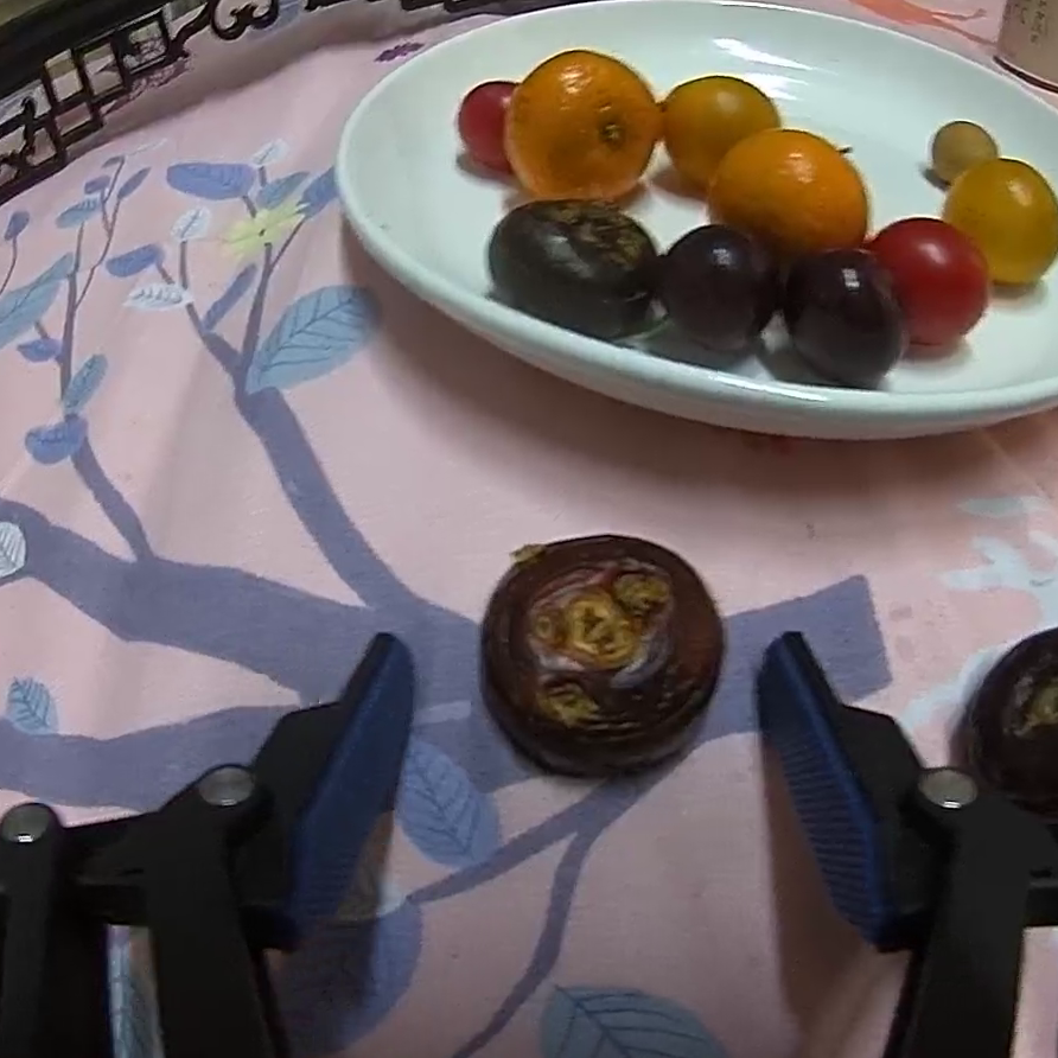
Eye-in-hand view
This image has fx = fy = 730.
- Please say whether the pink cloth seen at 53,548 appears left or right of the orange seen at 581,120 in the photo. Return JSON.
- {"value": "left"}
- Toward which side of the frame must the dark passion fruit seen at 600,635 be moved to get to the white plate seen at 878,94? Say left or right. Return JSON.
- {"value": "right"}
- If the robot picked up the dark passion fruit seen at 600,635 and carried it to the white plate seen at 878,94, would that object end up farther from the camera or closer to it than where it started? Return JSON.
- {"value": "farther"}
